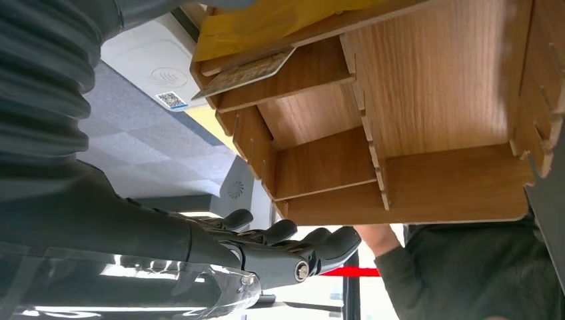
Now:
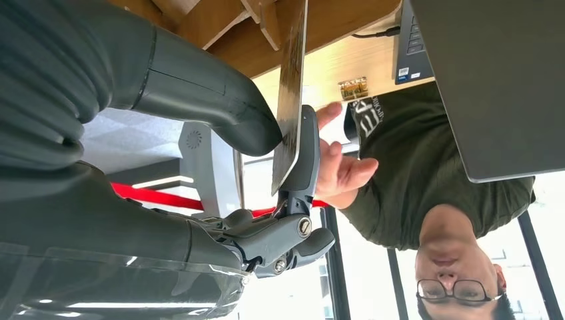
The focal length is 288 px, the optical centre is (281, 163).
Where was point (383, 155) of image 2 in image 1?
[433, 246]
